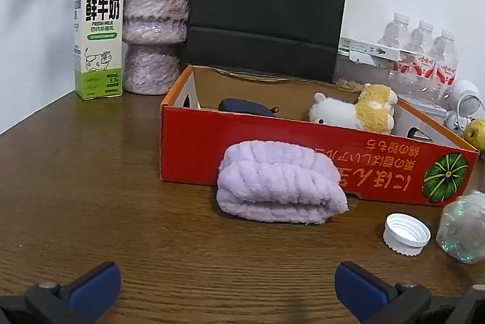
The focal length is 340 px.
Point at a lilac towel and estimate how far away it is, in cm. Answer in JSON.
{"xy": [268, 180], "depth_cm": 24.1}
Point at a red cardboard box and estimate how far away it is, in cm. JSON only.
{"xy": [388, 168], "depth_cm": 29.3}
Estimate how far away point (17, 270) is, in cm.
18.0
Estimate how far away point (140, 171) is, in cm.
32.0
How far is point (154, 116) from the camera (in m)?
0.471
